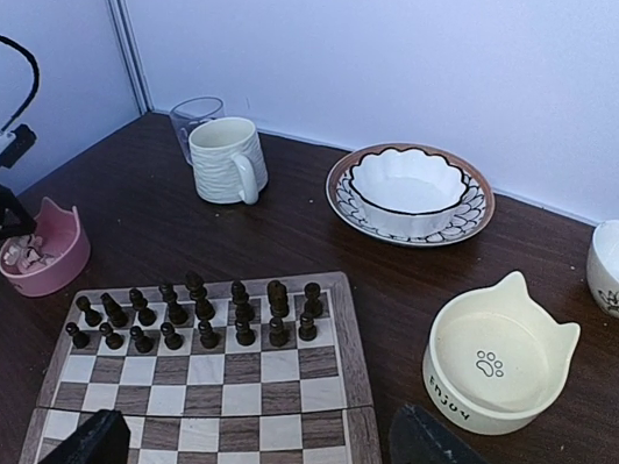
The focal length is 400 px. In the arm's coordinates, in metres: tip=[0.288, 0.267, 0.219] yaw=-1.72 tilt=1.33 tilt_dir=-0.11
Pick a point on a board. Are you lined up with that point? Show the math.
Board: pixel (230, 418)
Going straight down, the gripper lands: below the picture
Error right in the picture ~ -0.049 m
Error up in the picture ~ 0.088 m
Picture right, in the arm's axes = (cos(yaw), sin(yaw)) = (cos(-1.72), sin(-1.72)) = (-0.149, -0.989)
Picture up, in the arm's axes = (-sin(yaw), cos(yaw)) = (0.989, -0.149)
Move = error right * picture right + error up * picture up = -0.049 * (-0.149, -0.989) + 0.088 * (0.989, -0.149) = (0.094, 0.035) m
Target = tip + move = (0.288, 0.267) + (0.094, 0.035) = (0.382, 0.302) m
Distance to move = sqrt(0.094**2 + 0.035**2) = 0.100 m
Lined up (within 0.02 m)? 0.100 >= 0.02, so no
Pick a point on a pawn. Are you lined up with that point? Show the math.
Pawn: pixel (80, 338)
Going straight down, the gripper lands: below the picture
Error right in the picture ~ -0.194 m
Error up in the picture ~ 0.162 m
Picture right, in the arm's axes = (cos(yaw), sin(yaw)) = (cos(-1.72), sin(-1.72)) = (-0.149, -0.989)
Picture up, in the arm's axes = (-sin(yaw), cos(yaw)) = (0.989, -0.149)
Move = error right * picture right + error up * picture up = -0.194 * (-0.149, -0.989) + 0.162 * (0.989, -0.149) = (0.189, 0.168) m
Target = tip + move = (0.288, 0.267) + (0.189, 0.168) = (0.477, 0.435) m
Distance to move = sqrt(0.189**2 + 0.168**2) = 0.253 m
Lined up (within 0.02 m)? 0.253 >= 0.02, so no
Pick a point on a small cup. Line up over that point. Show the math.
Small cup: pixel (230, 173)
Going straight down, the gripper lands: below the picture
Error right in the picture ~ -0.055 m
Error up in the picture ~ 0.392 m
Picture right, in the arm's axes = (cos(yaw), sin(yaw)) = (cos(-1.72), sin(-1.72)) = (-0.149, -0.989)
Picture up, in the arm's axes = (-sin(yaw), cos(yaw)) = (0.989, -0.149)
Move = error right * picture right + error up * picture up = -0.055 * (-0.149, -0.989) + 0.392 * (0.989, -0.149) = (0.396, -0.004) m
Target = tip + move = (0.288, 0.267) + (0.396, -0.004) = (0.684, 0.263) m
Distance to move = sqrt(0.396**2 + (-0.004)**2) = 0.396 m
Lined up to begin with (within 0.02 m)? 0.396 >= 0.02, so no
